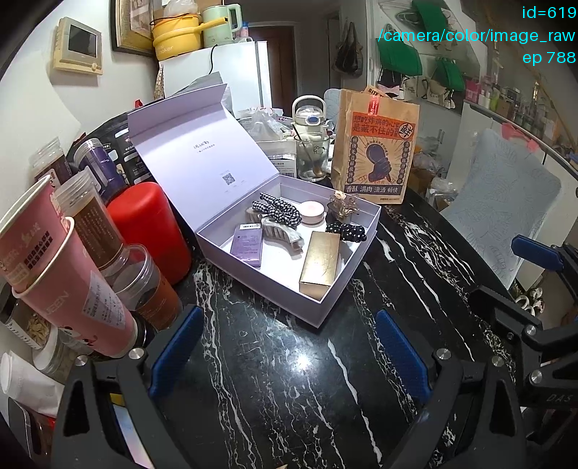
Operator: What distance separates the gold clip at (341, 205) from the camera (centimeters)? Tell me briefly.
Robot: About 35.7 cm.
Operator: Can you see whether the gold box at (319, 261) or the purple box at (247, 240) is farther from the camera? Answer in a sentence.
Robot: The purple box is further.
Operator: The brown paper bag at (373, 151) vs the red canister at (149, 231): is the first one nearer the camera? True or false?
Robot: false
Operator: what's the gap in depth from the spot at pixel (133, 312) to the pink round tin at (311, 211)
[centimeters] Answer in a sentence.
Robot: It's 20.4 cm farther away.
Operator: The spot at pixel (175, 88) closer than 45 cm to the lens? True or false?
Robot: false
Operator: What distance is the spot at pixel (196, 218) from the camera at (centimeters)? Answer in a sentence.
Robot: Its depth is about 33.3 cm.
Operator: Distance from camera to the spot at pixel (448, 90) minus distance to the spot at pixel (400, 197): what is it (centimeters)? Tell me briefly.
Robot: by 104.0 cm
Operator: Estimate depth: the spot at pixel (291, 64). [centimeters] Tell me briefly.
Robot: About 287.5 cm from the camera.
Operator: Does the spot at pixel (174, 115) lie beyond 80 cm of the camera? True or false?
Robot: false
